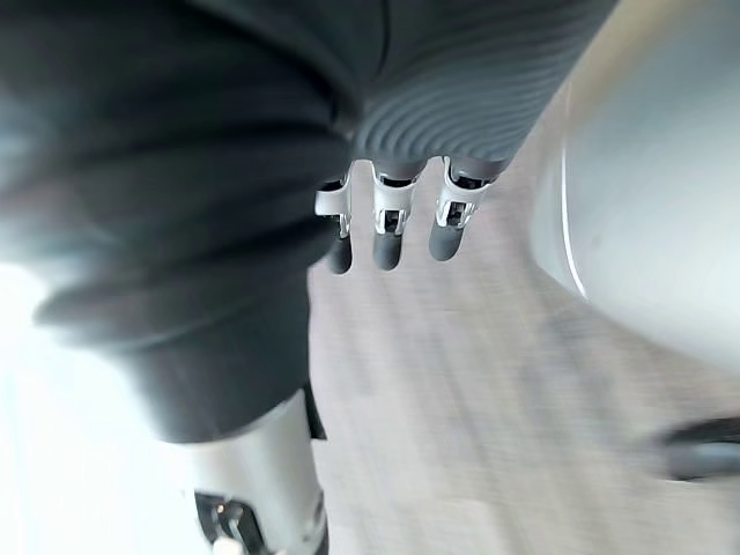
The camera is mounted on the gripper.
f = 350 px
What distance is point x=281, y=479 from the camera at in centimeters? 6.8 cm.
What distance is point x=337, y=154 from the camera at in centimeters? 6.1 cm.
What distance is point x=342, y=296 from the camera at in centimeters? 73.2 cm.
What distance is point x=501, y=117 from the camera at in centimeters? 8.1 cm.
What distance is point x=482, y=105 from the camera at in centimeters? 7.6 cm.
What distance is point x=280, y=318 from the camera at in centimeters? 6.5 cm.
